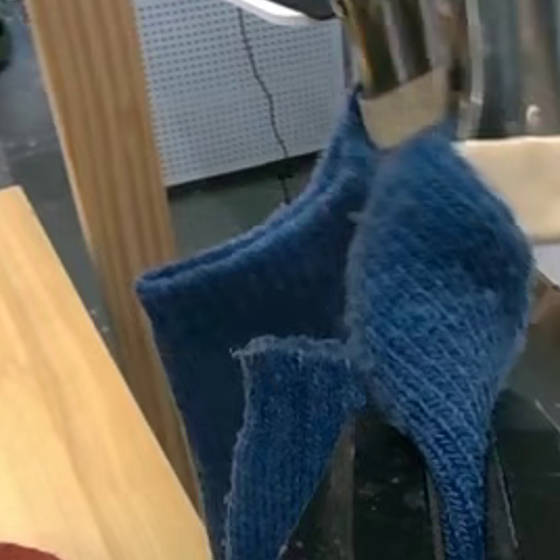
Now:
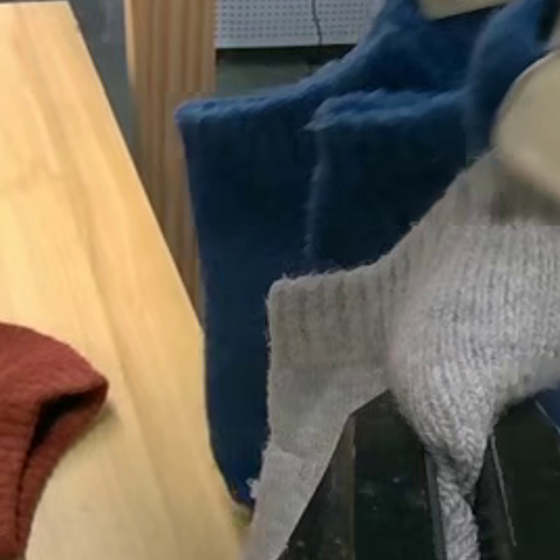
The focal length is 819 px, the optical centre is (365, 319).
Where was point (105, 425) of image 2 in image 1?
out of view
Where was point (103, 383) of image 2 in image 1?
out of view
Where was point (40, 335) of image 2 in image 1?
[24, 549]
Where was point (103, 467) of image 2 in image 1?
out of view
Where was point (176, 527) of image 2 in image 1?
out of view
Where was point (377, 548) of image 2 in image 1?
on the gripper
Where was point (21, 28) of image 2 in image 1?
out of view
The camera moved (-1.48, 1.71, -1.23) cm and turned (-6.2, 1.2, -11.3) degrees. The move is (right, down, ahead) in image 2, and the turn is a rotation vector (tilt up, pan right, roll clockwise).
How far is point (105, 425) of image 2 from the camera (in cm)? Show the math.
Same point in image 1: out of view, so can't triangulate
Depth by eye ≈ 26.7 cm
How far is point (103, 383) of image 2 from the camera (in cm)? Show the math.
Same point in image 1: out of view, so can't triangulate
Depth by eye ≈ 26.3 cm
